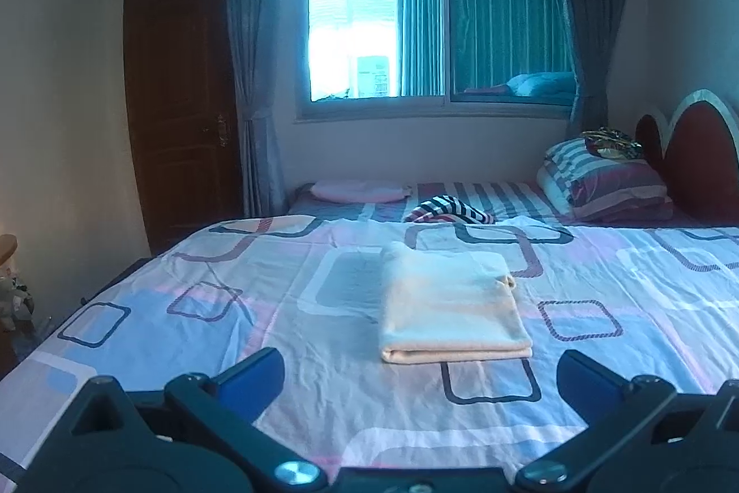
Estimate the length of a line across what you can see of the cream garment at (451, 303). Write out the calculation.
Real size: about 18.3 cm
Edge pixels: (380, 302), (517, 305)
Size in pixels = sqrt((517 - 380)^2 + (305 - 302)^2) = 137 px
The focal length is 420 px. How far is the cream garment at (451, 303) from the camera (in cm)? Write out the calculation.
Distance = focal length * real size / size in pixels = 420 * 18.3 / 137 = 56.1 cm
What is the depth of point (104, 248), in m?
2.113
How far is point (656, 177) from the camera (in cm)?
167.2
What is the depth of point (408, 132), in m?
2.298
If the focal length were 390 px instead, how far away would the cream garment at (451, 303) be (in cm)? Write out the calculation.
Distance = focal length * real size / size in pixels = 390 * 18.3 / 137 = 52.1 cm
